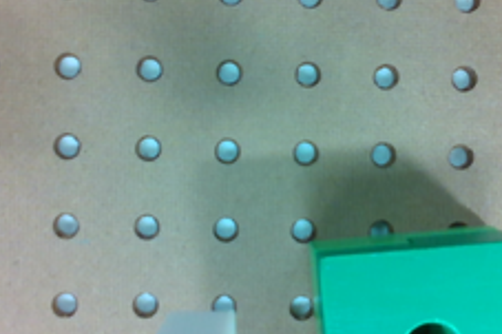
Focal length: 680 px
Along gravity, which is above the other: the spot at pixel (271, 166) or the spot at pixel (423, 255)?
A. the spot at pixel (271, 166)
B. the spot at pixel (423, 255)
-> B
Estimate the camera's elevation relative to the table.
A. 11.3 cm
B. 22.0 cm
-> B
